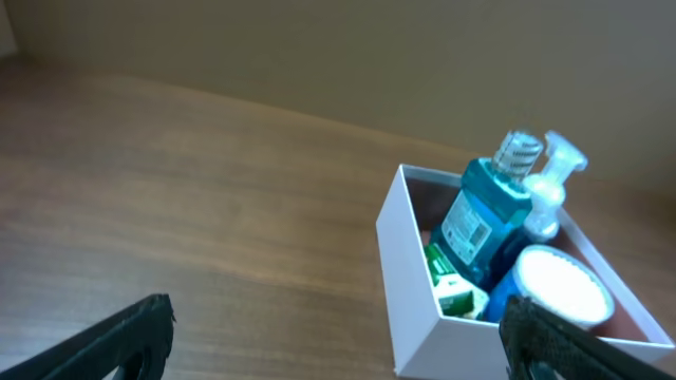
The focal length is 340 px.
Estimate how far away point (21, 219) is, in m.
0.32
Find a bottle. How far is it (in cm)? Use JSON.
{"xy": [491, 206], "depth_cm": 31.3}
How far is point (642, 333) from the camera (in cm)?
27.4
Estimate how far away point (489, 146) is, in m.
0.66
